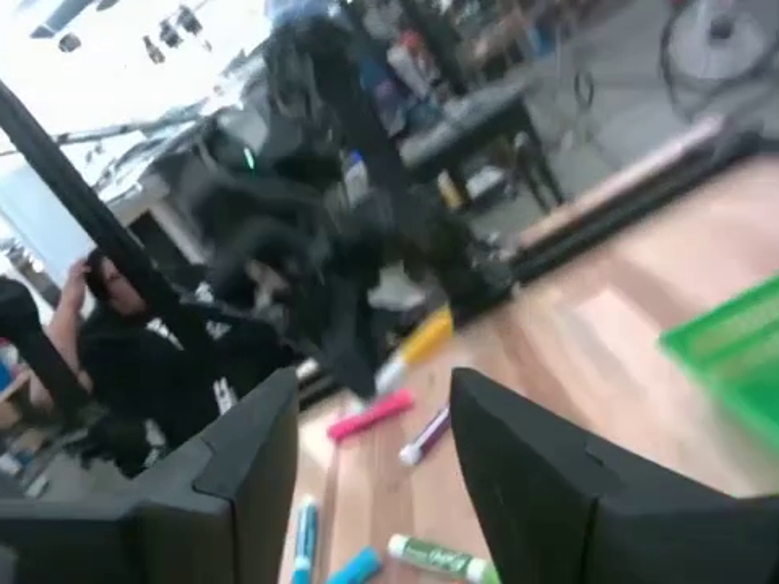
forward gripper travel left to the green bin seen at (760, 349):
23.2 centimeters
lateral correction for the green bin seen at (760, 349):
Right
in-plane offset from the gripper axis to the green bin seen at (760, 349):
29.4 centimeters right, 10.7 centimeters down
